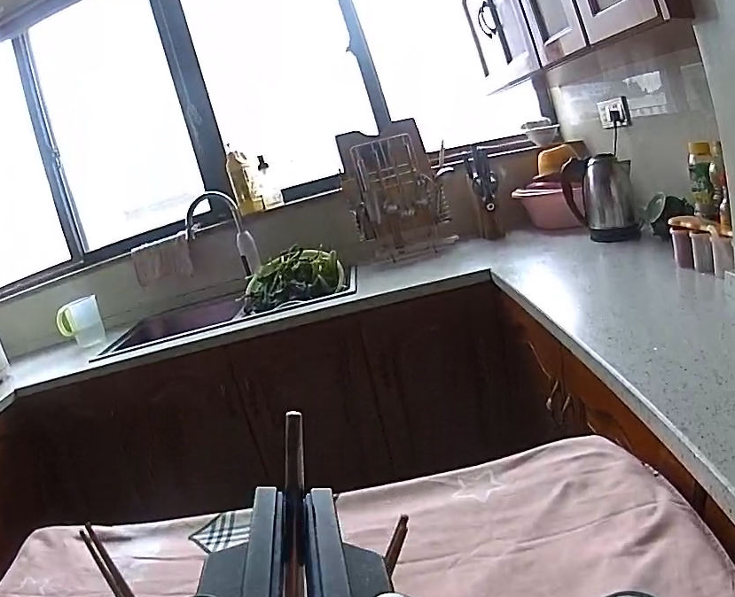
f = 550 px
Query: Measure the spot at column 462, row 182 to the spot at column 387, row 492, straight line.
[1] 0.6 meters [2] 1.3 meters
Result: 2
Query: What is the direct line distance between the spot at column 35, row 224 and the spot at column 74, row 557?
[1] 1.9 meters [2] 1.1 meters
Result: 1
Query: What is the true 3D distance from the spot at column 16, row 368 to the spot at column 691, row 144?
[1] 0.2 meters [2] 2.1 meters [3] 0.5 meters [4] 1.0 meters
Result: 2
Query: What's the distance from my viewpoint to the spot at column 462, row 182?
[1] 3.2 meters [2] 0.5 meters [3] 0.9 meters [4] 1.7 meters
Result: 4
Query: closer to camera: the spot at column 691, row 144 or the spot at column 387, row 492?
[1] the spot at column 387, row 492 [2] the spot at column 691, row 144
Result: 1
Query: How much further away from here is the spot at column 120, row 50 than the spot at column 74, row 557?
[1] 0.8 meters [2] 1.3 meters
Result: 2
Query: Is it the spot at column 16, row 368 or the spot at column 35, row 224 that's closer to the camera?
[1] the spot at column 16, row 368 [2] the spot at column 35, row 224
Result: 1
